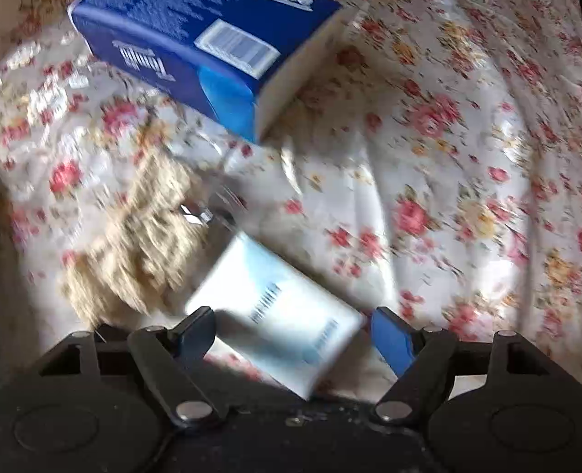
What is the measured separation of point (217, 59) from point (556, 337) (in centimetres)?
27.0

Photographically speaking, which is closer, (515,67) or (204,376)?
(204,376)

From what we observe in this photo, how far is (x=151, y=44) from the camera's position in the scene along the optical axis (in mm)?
148

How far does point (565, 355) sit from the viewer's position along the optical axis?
6.74 inches

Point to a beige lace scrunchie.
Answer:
(141, 248)

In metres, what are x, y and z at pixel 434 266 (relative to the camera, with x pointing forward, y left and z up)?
(0.187, -0.084, -0.018)

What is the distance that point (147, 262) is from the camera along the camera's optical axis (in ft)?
0.519

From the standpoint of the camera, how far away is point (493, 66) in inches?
9.47

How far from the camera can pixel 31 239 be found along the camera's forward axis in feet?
0.554

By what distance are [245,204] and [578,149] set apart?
34.0cm

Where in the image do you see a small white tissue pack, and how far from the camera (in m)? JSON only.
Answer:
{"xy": [278, 317], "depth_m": 0.142}

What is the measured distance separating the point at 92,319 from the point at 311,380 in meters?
0.115

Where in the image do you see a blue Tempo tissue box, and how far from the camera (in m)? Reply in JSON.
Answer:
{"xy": [204, 33], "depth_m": 0.145}

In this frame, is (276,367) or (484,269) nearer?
(276,367)

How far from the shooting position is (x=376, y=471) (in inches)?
1.67

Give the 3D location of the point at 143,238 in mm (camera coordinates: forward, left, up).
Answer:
(157, 73, -1)

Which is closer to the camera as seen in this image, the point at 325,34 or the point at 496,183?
the point at 325,34

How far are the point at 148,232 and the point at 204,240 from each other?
0.033 m

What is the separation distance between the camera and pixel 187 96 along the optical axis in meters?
0.183

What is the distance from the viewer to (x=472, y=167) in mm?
214
